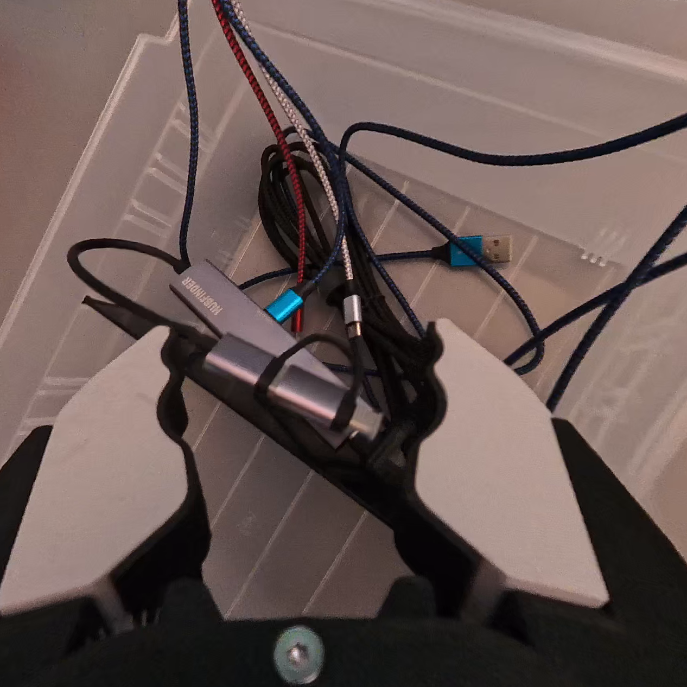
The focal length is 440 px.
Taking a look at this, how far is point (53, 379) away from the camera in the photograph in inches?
7.75

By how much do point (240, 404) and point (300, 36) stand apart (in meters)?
0.143

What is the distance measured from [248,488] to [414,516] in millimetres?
191

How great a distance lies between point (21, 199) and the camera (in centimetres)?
31.9

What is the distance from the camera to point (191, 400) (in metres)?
0.258

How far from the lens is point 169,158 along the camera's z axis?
0.637 ft

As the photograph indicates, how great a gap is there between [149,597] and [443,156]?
0.223 meters

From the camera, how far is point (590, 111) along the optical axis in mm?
136

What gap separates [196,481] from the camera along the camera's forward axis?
0.076m

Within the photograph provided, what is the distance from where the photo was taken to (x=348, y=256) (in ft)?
0.690

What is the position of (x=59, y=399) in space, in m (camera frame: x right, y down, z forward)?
(-0.143, 0.028, 0.205)

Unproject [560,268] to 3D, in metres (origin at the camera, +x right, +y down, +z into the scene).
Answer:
(0.097, -0.034, 0.211)

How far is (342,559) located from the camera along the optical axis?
0.737 feet

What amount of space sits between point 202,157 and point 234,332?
0.093 metres

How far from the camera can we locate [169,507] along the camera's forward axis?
0.069 metres

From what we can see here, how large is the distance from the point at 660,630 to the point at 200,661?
0.058 m

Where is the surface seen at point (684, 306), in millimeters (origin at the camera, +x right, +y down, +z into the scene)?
(95, -10, 134)

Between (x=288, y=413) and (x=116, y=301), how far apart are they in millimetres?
94
